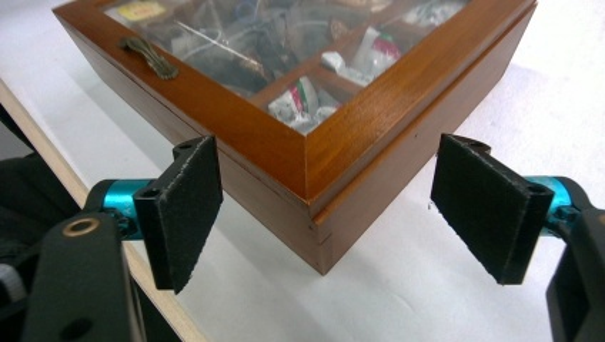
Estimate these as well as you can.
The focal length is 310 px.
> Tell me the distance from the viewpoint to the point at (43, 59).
The camera is 30.5cm from the point at (43, 59).
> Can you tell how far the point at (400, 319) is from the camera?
The point at (400, 319) sits about 13.1cm away.
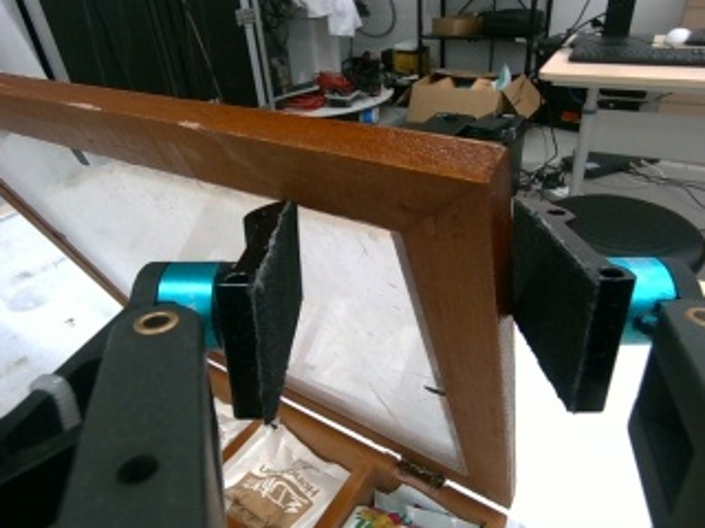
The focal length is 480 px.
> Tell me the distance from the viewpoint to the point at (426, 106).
The camera is 267.6cm from the point at (426, 106).
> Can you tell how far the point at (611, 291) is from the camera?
The point at (611, 291) sits about 7.4cm away.
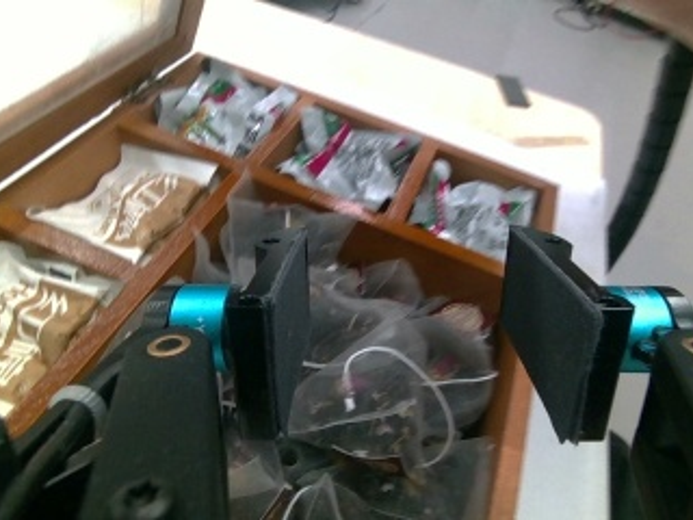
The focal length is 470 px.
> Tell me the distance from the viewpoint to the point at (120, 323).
The camera is 14.3cm from the point at (120, 323).
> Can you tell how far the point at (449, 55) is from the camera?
The point at (449, 55) sits about 177.1cm away.
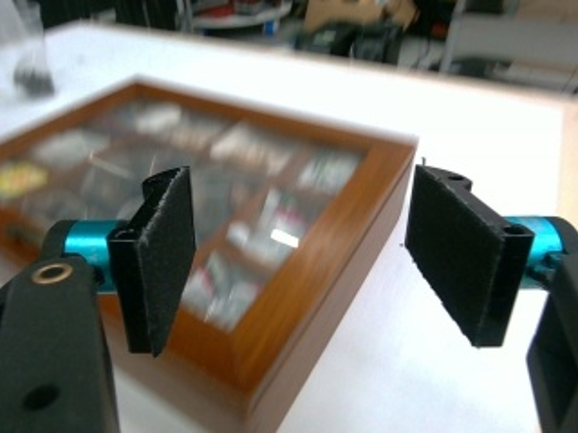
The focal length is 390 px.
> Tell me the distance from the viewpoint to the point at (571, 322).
The camera is 6.2cm from the point at (571, 322).
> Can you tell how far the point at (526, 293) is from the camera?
The point at (526, 293) sits about 24.6cm away.
